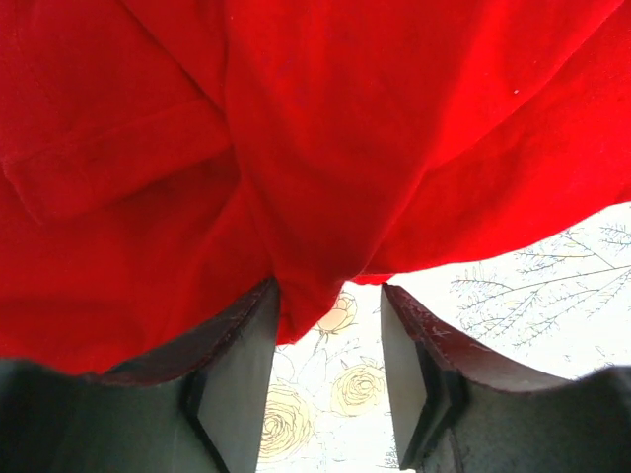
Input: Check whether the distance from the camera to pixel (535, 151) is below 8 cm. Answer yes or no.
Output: No
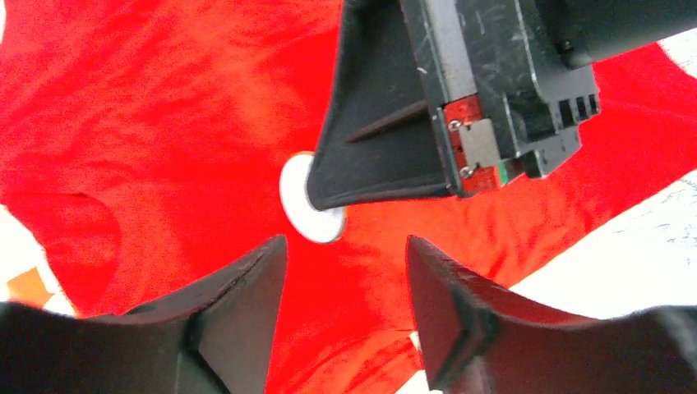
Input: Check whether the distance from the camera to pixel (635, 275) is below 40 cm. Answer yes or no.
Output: Yes
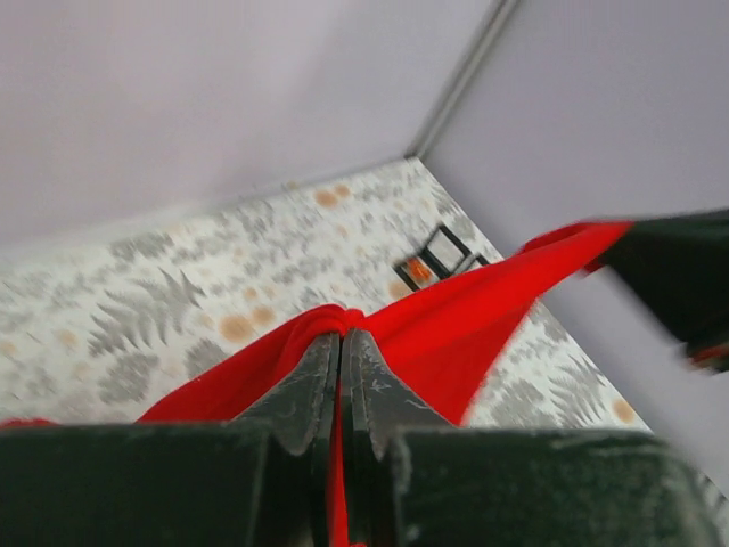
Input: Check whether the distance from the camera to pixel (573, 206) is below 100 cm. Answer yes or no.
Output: Yes
